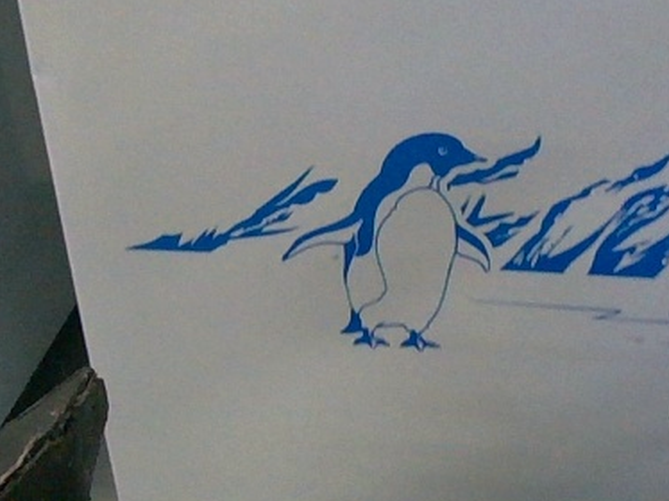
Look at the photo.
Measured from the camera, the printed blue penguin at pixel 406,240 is 0.310 meters away.
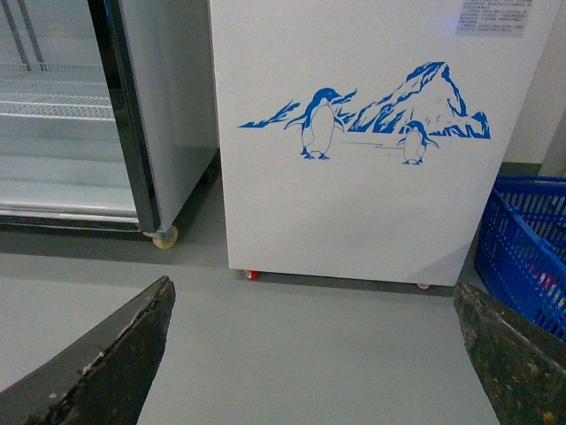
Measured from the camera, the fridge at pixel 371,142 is 0.612 meters away.
